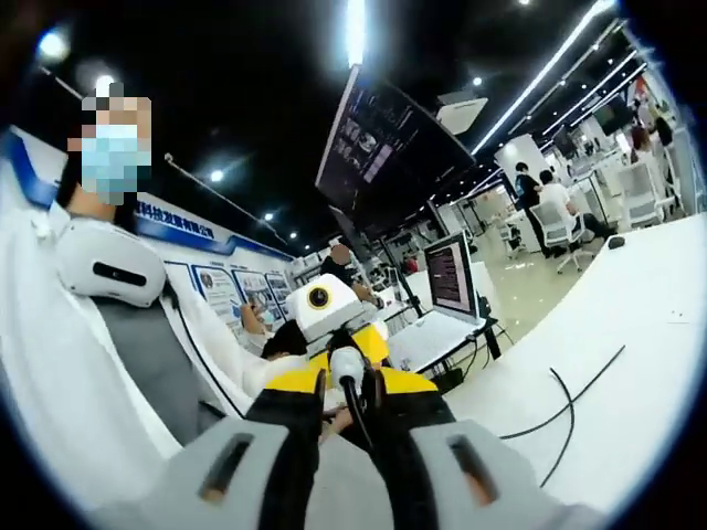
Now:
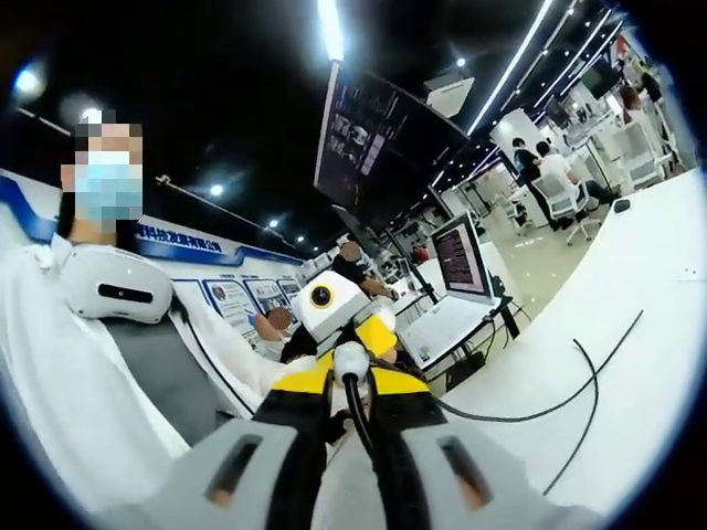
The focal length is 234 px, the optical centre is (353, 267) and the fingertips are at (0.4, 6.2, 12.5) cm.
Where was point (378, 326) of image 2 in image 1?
[374, 335]
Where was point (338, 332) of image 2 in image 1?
[330, 335]
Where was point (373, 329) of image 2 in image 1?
[371, 337]
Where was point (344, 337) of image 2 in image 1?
[338, 341]
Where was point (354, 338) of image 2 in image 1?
[351, 343]
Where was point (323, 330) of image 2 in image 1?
[315, 331]
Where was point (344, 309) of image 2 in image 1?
[339, 313]
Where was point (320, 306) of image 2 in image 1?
[317, 307]
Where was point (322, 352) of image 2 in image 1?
[312, 353]
